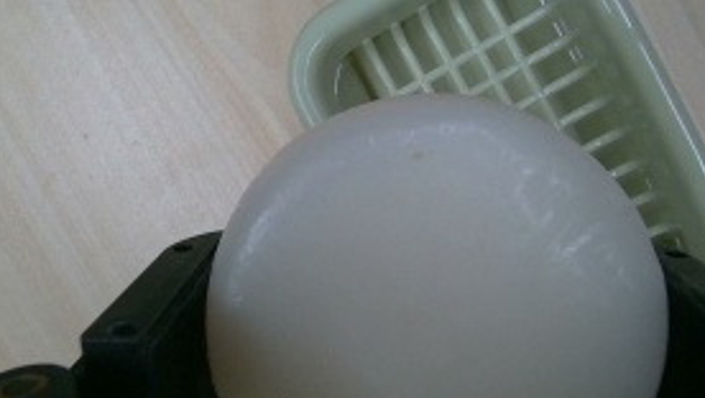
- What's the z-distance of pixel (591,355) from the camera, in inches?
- 2.8 inches
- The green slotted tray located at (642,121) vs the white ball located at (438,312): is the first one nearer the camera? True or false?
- false
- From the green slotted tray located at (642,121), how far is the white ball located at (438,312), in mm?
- 101 millimeters
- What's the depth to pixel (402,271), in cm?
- 7.1 centimeters
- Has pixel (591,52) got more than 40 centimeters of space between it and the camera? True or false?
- false
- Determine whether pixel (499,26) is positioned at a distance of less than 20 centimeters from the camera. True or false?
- true
